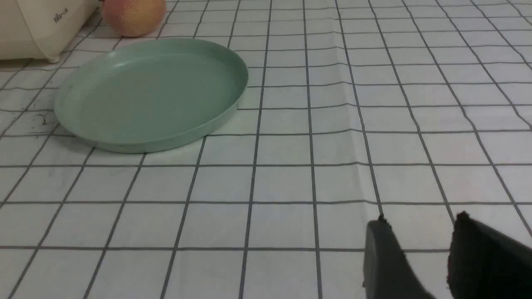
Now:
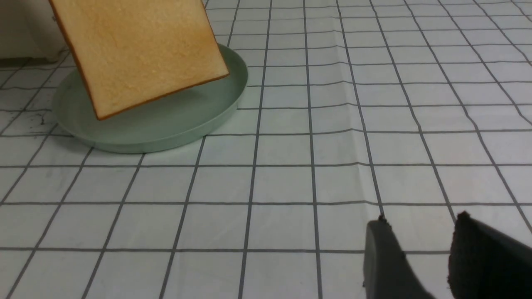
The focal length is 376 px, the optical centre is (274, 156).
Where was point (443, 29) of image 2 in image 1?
[442, 30]
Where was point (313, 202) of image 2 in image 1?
[313, 202]
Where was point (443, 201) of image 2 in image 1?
[441, 200]
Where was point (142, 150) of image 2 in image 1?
[144, 150]
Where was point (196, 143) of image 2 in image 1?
[197, 143]
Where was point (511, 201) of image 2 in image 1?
[508, 200]
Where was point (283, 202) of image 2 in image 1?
[283, 202]
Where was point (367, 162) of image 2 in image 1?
[366, 162]
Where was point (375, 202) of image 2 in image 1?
[374, 201]
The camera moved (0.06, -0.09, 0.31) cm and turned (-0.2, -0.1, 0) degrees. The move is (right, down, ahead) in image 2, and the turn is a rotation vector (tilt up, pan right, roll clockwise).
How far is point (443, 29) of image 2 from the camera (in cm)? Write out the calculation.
Same point in image 1: (442, 30)
Lens distortion: small
With the camera's turn undone = (442, 30) rotated by (0.2, 0.1, 0) degrees = (443, 28)
Shift in y = 28 - 29 = -1 px, too small to triangulate
Estimated depth ≈ 44.8 cm
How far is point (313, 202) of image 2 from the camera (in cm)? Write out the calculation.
Same point in image 1: (313, 202)
Lens distortion: small
With the camera's turn undone = (313, 202) rotated by (0.2, 0.1, 0) degrees = (314, 201)
Shift in x = 314 - 313 = 1 px, too small to triangulate
Estimated depth ≈ 27.3 cm
